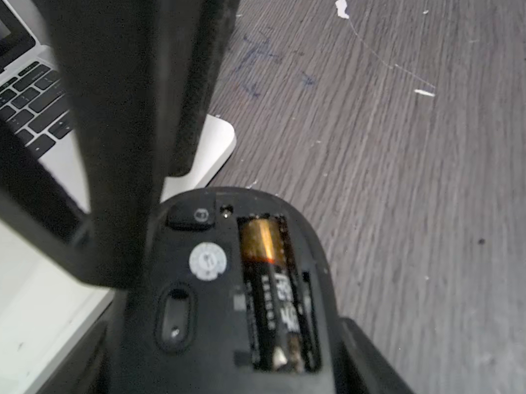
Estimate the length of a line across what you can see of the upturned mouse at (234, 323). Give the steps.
Real size ≈ 5.3 cm
Endpoints: (121, 322), (340, 324)
Size in the image = √((340 - 121)² + (324 - 322)²) = 219 px
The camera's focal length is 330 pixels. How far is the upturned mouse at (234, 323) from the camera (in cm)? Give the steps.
Distance from the camera = focal length × real size / size in the image = 330 × 5.3 / 219 = 8.0 cm
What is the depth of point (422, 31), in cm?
18.2
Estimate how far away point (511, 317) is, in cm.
9.6
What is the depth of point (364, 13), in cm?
20.5
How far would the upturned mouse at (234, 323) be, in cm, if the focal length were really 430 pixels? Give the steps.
Distance from the camera = focal length × real size / size in the image = 430 × 5.3 / 219 = 10.4 cm
